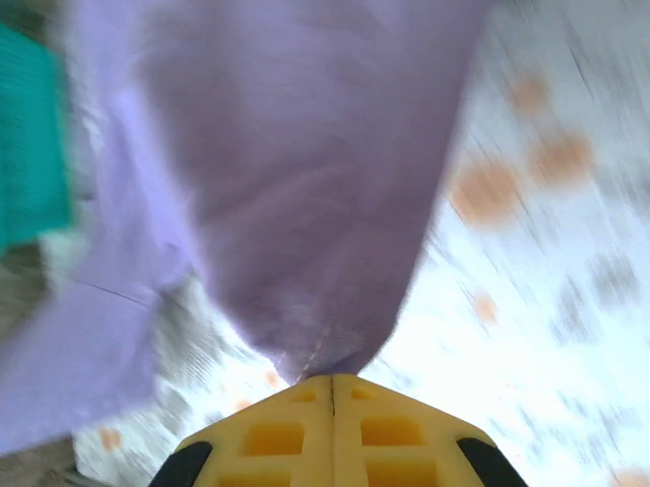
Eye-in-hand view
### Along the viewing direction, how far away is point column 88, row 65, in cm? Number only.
53.4

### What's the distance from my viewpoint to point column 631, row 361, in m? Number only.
0.186

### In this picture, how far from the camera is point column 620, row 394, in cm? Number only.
19.0

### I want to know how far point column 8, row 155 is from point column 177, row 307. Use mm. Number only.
346

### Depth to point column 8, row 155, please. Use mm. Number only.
536

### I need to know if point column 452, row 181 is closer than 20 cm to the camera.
nope

